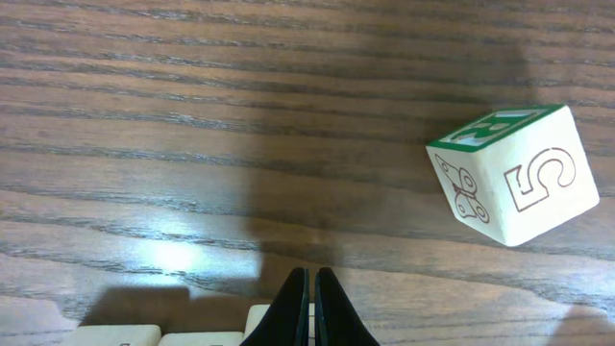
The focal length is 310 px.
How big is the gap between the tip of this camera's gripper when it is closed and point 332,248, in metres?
0.021

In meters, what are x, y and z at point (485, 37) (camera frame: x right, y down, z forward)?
(0.060, -0.047, 0.106)

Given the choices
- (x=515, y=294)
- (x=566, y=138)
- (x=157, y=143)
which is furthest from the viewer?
(x=515, y=294)

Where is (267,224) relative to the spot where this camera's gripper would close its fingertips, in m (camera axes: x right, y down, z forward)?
(-0.014, -0.016, 0.015)

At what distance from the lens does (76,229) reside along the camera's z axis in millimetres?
105

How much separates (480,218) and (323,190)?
0.050m

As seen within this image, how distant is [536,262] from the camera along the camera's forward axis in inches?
4.79

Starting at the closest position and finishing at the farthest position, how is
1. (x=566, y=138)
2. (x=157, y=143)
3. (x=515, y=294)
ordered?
(x=566, y=138), (x=157, y=143), (x=515, y=294)

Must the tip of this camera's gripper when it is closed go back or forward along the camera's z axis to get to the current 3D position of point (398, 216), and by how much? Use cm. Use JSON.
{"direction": "forward", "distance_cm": 1.8}

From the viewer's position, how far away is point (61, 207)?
0.338 feet

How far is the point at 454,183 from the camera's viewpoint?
0.101 meters

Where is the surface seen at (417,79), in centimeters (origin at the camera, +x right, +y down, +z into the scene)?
(3.7, -3.2, 10.7)

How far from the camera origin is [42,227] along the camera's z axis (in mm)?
103

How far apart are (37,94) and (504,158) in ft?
0.455

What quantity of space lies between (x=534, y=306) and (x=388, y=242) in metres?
0.069

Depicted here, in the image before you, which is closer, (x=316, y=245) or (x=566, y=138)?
(x=566, y=138)

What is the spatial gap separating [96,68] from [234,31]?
1.77 inches

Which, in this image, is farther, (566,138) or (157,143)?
(157,143)

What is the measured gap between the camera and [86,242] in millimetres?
106

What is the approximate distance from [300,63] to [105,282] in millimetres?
101

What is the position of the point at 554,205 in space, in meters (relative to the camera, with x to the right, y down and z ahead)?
(0.067, 0.009, 0.085)

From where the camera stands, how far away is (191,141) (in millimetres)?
103

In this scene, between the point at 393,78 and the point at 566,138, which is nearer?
the point at 566,138

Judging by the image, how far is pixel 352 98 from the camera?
10.6 centimetres

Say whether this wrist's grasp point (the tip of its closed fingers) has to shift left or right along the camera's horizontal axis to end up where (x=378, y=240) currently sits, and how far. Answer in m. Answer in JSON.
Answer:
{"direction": "right", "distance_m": 0.026}

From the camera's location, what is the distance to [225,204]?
108 mm

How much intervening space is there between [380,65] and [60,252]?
0.413ft
